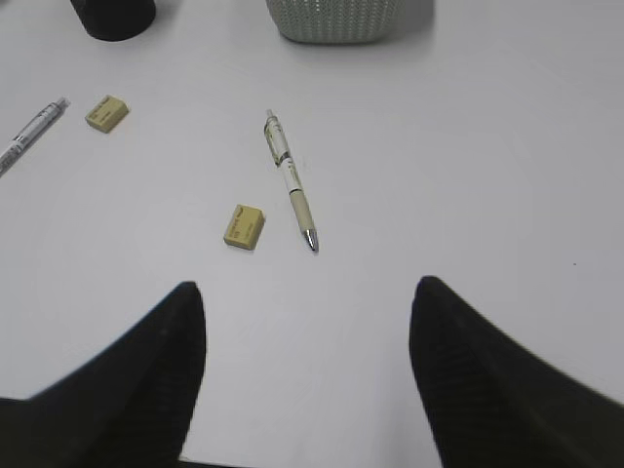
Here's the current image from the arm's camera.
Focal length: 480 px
Is the pen @ <274, 132> positioned to the left or right of the gripper in this frame?
Options: left | right
Answer:
left
Relative to my gripper, is the eraser @ <246, 224> on the left or the right?
Options: left | right
Answer:
left
Looking down the gripper's axis, how far ahead of the tips is the pen @ <274, 132>?
Options: 31.5 centimetres | 12.4 centimetres | 50.0 centimetres | 19.8 centimetres
Answer:
31.5 centimetres
